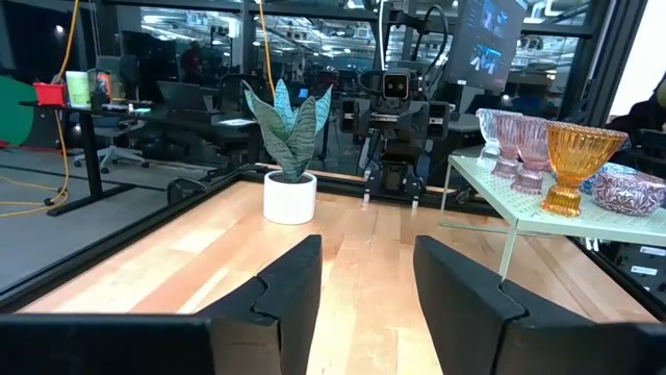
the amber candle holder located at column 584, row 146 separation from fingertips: 330 mm
